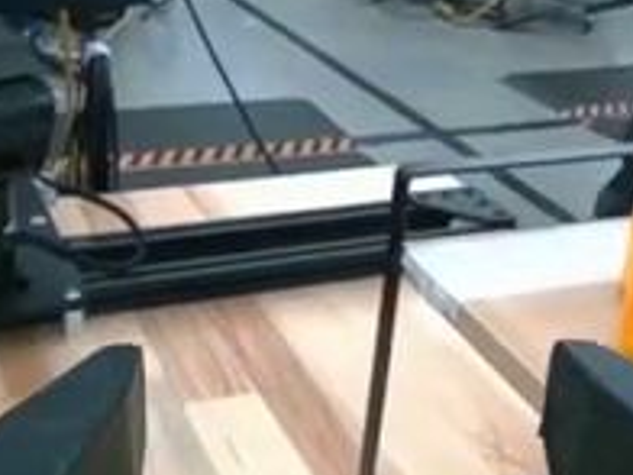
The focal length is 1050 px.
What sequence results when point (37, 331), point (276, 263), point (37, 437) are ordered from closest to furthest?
point (37, 437), point (37, 331), point (276, 263)

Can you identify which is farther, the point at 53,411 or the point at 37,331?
the point at 37,331

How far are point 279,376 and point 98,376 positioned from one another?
509 millimetres

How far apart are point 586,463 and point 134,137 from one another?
10.396 feet

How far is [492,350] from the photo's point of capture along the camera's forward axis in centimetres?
36.8

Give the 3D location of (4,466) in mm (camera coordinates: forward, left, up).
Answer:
(74, 23, -16)

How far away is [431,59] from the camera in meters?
4.194

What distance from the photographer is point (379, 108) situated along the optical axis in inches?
142.79

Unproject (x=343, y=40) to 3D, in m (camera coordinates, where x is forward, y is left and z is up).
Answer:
(4.358, -0.106, 0.826)

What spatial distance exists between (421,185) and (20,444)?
0.759 m

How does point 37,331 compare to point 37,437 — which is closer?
point 37,437

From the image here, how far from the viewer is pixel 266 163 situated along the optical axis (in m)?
3.092

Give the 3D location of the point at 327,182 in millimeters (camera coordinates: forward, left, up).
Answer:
(846, -7, 45)

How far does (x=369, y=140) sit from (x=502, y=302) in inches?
116.41

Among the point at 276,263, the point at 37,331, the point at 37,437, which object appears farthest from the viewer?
the point at 276,263

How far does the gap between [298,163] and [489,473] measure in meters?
2.603

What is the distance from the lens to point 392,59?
4156mm

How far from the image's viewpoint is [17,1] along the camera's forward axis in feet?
3.395

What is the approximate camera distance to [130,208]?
0.782m

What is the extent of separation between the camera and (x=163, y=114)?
339.2cm

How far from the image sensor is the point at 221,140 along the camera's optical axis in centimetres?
322.4

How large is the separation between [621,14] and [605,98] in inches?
53.47
